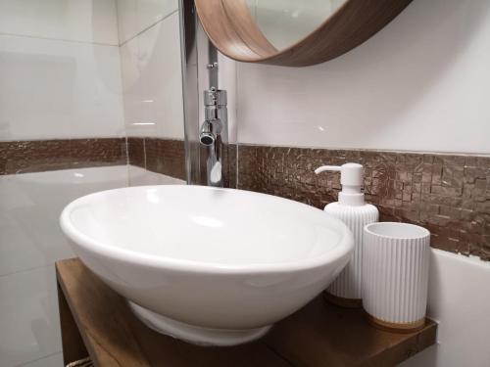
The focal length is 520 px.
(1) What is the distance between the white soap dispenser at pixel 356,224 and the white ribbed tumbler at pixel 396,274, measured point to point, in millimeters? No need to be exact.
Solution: 79 millimeters
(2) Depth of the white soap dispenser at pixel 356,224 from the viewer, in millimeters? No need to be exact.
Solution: 627 millimeters
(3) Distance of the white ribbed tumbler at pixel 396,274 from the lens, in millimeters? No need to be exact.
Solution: 578 millimeters
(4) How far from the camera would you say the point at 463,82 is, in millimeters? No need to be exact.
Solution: 578 millimeters
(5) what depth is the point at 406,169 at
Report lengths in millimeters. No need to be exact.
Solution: 633 millimeters
